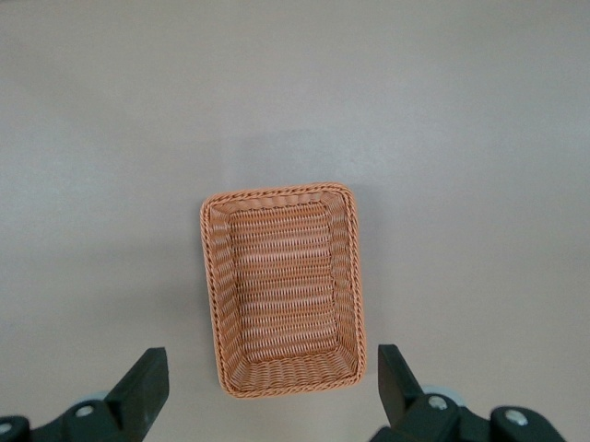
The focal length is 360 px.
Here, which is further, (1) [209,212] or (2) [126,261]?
(2) [126,261]

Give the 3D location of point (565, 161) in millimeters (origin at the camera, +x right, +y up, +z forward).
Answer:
(476, 108, 626)

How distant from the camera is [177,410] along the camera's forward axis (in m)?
0.647

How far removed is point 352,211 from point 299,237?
11.2cm

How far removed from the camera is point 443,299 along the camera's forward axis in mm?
642

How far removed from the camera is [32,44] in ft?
1.911

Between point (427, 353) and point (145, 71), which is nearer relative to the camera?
point (145, 71)

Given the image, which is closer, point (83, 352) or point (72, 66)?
point (72, 66)

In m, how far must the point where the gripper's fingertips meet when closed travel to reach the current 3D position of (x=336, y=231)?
0.448

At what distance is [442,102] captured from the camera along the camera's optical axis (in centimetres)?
61.1

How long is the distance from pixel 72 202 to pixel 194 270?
0.786 feet

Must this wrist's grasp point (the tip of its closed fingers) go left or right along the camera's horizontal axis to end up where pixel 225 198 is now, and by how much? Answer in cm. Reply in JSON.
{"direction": "left", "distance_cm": 10.2}

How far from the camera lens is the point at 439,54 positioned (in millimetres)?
603

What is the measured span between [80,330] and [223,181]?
368 millimetres

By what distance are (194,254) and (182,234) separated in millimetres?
40

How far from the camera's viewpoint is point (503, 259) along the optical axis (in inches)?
25.16

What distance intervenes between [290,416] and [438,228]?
1.430 feet

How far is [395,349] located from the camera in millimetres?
142

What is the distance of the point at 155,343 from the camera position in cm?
63.4

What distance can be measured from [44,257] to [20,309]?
0.344ft

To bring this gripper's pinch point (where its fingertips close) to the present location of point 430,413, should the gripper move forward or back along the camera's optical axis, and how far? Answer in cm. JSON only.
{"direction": "back", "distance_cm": 6.4}

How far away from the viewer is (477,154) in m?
0.620

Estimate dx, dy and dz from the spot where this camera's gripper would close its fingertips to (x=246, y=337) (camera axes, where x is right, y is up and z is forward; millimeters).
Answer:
(-80, -147, 475)

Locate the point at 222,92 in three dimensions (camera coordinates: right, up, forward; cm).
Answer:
(-12.5, 21.9, 59.9)

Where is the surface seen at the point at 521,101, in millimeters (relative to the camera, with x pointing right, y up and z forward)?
(390, 210, 614)
